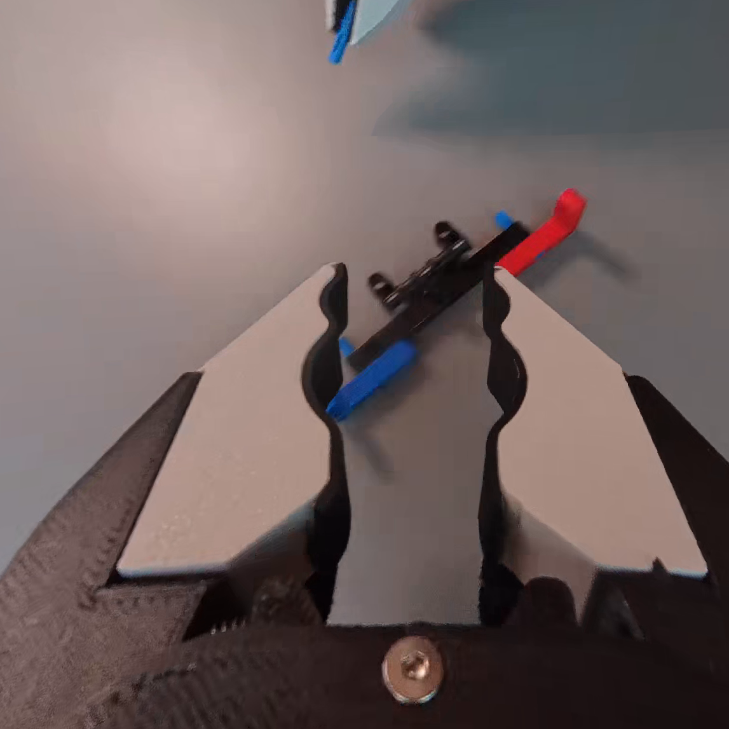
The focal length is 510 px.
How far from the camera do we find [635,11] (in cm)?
21.1

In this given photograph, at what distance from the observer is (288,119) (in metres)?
0.23

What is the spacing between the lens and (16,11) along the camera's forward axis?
28.0 centimetres

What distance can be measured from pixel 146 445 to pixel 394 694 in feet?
0.17

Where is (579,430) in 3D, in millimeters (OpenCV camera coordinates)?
(35, 10, 80)

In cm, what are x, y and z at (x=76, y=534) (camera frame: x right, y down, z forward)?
(-3.6, 2.1, 7.3)

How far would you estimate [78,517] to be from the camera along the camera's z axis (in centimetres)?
7.5

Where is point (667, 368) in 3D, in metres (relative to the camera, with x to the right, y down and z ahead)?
(0.109, 0.000, 0.172)

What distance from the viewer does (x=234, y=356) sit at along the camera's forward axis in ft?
0.33

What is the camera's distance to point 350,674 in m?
0.05

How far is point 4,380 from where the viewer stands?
0.729 feet

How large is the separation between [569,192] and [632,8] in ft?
0.39

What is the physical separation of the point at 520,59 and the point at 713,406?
0.17m

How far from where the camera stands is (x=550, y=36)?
0.709ft

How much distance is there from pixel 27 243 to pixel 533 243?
0.22 metres

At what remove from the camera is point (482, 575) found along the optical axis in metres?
0.17
